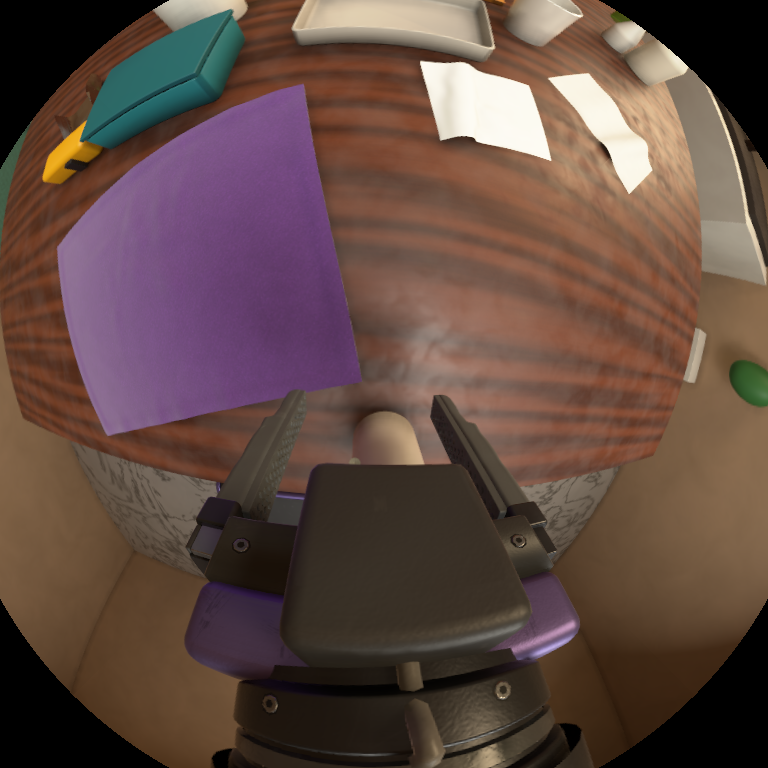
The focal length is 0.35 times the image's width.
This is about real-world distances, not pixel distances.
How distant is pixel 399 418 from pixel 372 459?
0.065 m

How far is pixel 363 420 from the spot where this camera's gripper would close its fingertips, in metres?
0.078

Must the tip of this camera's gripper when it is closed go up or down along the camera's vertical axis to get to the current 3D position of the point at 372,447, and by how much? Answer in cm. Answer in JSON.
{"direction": "down", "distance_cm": 3.5}

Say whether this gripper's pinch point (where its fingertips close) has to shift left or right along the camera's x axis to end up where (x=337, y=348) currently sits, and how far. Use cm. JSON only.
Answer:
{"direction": "left", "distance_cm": 3.0}

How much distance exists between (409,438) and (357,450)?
43mm

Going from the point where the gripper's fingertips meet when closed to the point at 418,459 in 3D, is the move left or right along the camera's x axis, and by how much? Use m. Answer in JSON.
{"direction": "right", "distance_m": 0.035}

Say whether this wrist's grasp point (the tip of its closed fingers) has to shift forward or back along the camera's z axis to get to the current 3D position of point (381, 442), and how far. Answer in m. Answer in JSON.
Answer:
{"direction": "forward", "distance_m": 0.030}

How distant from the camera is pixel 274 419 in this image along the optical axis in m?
0.122

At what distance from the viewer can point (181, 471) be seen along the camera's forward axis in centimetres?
26.4

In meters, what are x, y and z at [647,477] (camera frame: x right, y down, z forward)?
(1.933, 0.686, 1.165)

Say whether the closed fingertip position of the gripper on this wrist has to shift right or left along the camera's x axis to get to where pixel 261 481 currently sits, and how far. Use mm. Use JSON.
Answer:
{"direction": "left", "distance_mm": 34}

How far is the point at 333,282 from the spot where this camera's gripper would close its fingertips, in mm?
104

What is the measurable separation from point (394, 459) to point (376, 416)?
6.6 cm

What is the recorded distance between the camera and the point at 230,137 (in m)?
0.136

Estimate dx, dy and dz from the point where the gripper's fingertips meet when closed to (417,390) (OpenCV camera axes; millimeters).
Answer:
(40, -7, 76)

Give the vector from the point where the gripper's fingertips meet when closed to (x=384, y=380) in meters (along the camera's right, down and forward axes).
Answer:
(0.010, -0.016, 0.070)

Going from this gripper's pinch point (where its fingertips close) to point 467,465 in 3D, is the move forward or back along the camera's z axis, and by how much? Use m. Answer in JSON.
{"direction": "back", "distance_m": 0.062}

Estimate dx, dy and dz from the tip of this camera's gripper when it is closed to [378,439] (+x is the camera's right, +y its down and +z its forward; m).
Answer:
(0.005, 0.030, 0.035)

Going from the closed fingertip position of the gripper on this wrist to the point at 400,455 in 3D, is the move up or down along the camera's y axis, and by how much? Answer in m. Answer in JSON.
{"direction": "down", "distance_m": 0.038}

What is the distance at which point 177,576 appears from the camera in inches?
61.12
